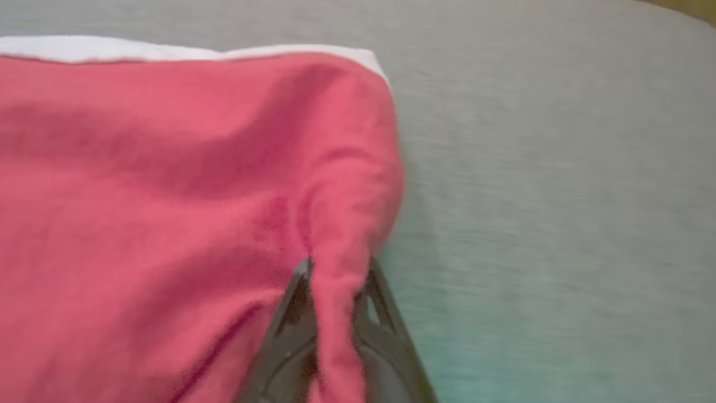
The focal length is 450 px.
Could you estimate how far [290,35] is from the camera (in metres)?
0.230

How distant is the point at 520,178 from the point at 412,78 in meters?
0.071

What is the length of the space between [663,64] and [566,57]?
62 millimetres

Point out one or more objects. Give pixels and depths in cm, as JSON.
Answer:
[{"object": "cushion", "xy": [613, 232], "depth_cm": 17.4}]

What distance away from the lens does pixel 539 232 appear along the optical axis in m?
0.168

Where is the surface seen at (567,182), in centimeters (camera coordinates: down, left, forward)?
(-0.7, -8.4, 18.7)

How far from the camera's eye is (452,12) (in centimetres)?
26.6

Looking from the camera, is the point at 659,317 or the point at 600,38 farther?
the point at 600,38

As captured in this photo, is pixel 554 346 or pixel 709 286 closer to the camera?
pixel 554 346

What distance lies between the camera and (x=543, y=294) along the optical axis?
15.2 cm

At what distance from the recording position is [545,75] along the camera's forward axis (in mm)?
238

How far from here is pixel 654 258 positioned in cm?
17.0

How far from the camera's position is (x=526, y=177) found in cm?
18.5

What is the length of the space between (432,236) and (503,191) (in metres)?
0.039

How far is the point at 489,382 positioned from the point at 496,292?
3.0cm

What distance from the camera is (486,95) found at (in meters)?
0.218

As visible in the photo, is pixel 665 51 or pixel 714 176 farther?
pixel 665 51

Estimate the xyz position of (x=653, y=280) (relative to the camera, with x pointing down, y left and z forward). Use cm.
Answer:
(2.8, -10.5, 16.3)
